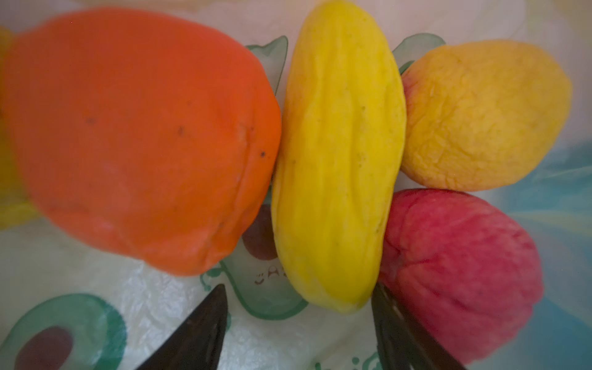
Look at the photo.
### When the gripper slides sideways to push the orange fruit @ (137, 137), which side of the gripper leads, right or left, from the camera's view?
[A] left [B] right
A

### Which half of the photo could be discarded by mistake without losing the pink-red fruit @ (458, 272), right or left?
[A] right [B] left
B

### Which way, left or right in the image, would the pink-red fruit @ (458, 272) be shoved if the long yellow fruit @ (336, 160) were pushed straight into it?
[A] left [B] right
B

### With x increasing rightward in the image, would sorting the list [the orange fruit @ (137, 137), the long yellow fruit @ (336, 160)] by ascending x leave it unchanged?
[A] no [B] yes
B

